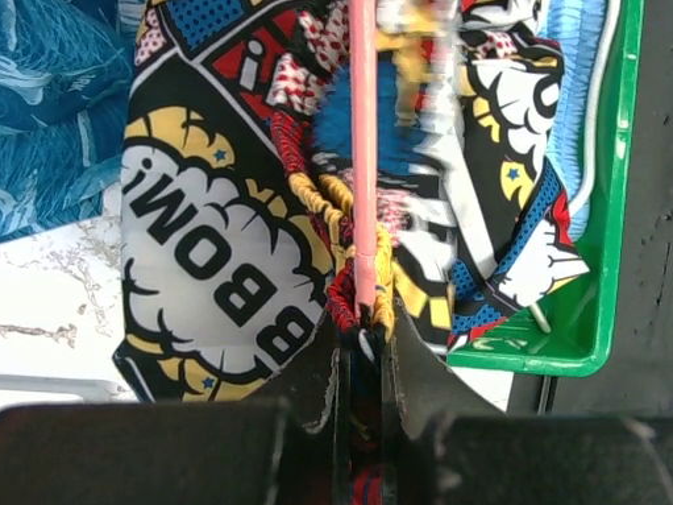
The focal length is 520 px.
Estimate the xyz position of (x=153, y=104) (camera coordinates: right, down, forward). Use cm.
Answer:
(-8.2, -6.6, 23.6)

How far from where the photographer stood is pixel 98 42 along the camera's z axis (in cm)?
23.1

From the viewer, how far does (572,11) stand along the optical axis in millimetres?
298

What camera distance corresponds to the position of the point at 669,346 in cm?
34.2

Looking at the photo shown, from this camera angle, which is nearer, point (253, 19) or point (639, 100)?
point (253, 19)

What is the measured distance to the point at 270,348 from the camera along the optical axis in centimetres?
23.2

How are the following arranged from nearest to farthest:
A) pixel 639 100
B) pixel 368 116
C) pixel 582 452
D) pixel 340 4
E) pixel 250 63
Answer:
pixel 582 452 < pixel 368 116 < pixel 340 4 < pixel 250 63 < pixel 639 100

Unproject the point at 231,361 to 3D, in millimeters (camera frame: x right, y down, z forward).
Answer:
(-47, 49, 234)

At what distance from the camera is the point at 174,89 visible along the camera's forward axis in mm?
233

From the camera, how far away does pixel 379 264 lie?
11.5 cm

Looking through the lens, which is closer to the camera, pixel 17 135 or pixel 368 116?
pixel 368 116

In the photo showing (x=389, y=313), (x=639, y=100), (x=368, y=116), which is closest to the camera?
(x=368, y=116)

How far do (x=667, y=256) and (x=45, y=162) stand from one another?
0.426 m

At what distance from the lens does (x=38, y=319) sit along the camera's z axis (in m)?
0.375

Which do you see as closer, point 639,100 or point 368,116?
point 368,116

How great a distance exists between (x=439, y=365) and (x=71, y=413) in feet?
0.223

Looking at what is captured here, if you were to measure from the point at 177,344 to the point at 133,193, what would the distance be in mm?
71

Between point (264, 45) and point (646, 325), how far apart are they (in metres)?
0.307

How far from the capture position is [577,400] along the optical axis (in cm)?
34.8

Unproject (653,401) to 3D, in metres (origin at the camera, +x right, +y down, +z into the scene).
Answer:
(0.222, 0.105, 0.345)

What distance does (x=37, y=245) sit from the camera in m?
0.373

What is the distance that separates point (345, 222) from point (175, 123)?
0.476 ft

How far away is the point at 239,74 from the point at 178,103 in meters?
0.030
